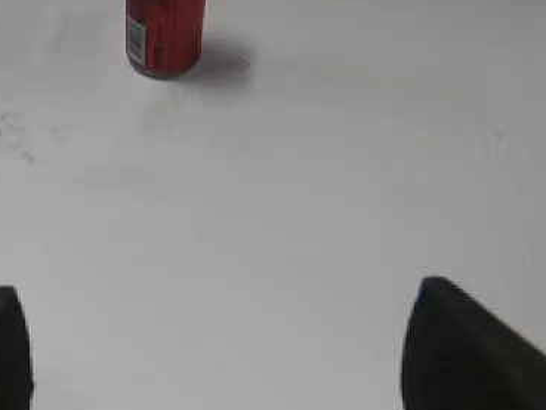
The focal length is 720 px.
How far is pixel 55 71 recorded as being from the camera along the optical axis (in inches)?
19.97

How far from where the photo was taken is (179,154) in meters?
0.474

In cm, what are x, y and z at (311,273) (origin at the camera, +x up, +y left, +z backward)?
(-4.0, -2.2, -42.9)

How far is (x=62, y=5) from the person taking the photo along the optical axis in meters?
0.557

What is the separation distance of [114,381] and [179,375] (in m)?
0.033

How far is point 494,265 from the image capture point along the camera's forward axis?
0.455 meters

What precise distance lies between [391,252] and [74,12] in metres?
0.306

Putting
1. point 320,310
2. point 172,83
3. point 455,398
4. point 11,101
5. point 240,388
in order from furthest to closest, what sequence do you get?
point 172,83 > point 11,101 > point 320,310 > point 240,388 > point 455,398

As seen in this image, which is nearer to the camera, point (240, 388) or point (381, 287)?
point (240, 388)

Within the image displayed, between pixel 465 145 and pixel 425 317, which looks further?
pixel 465 145

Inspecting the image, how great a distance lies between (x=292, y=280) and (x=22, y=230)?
16.0 centimetres

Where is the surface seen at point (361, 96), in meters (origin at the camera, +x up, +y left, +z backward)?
(0.080, -0.065, -0.539)

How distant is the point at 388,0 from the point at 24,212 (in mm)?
365

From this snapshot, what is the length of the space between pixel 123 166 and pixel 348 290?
0.531 ft

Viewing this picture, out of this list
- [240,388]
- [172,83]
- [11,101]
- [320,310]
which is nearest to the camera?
[240,388]

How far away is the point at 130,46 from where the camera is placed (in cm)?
50.9

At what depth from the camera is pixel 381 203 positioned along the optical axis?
0.474m

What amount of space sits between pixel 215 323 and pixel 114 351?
56mm

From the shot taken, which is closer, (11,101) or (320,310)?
(320,310)

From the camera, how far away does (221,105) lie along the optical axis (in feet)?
1.675

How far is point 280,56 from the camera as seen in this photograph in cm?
55.6

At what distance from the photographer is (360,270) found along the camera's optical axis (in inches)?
17.18

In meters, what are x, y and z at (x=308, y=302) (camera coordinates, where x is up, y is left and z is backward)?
(-0.056, -0.020, -0.416)
